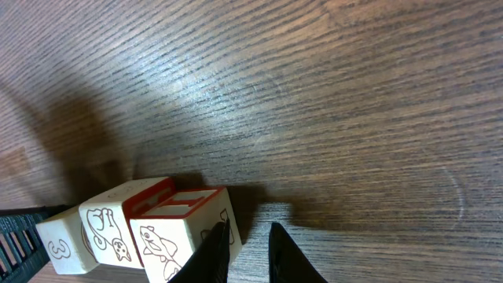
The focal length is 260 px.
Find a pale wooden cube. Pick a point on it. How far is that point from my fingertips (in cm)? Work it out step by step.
Where the fingertips would meet: pixel (248, 234), depth ≈ 9.5 cm
Pale wooden cube: pixel (171, 228), depth ≈ 9.2 cm
Forward = object depth - fingertip depth = 9.2 - 9.5 = -0.3 cm
Right of the fingertips ≈ -2.8 cm
Down from the fingertips ≈ -0.3 cm
Distance = √(forward² + right² + down²) = √((-0.3)² + (-2.8)² + (-0.3)²) = 2.8 cm
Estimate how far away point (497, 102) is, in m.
0.068
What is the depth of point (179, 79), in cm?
11.0
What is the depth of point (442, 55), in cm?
7.1
